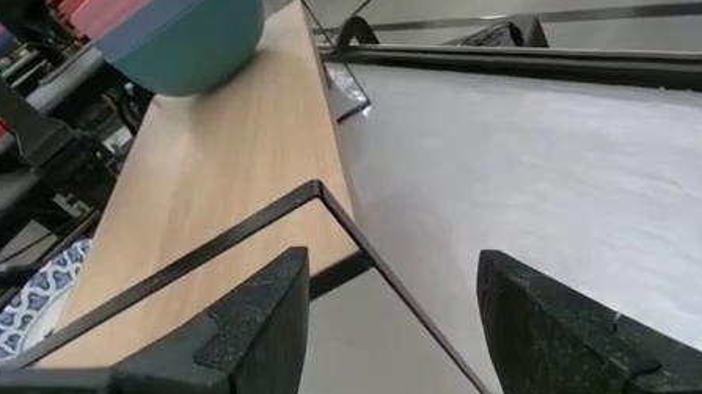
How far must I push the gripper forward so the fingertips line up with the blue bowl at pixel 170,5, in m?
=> 0.340 metres
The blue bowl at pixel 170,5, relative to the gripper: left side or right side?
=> left
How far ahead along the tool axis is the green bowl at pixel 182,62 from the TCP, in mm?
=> 358 millimetres
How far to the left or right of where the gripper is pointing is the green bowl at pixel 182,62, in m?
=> left: 0.158 metres
